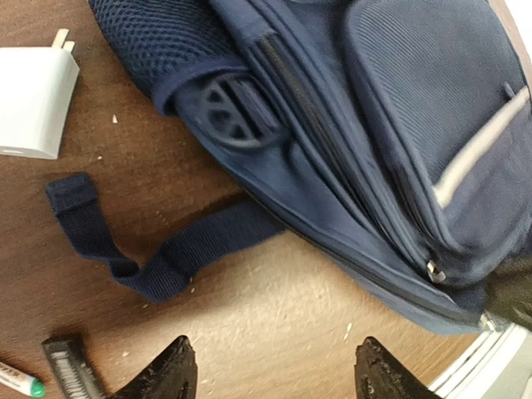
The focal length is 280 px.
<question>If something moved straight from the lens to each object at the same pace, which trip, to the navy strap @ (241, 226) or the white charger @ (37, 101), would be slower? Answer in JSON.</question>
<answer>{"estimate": "the navy strap"}</answer>
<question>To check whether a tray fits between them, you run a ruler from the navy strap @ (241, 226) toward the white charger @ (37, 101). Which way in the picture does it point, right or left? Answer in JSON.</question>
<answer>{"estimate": "left"}</answer>
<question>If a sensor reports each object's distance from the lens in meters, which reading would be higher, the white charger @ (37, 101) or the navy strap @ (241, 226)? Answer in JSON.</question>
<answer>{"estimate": "the navy strap"}</answer>
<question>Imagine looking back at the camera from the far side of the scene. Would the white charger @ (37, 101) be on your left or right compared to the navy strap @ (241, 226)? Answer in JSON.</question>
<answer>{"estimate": "right"}</answer>
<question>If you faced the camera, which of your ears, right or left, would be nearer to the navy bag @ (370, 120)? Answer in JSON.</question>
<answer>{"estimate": "left"}</answer>
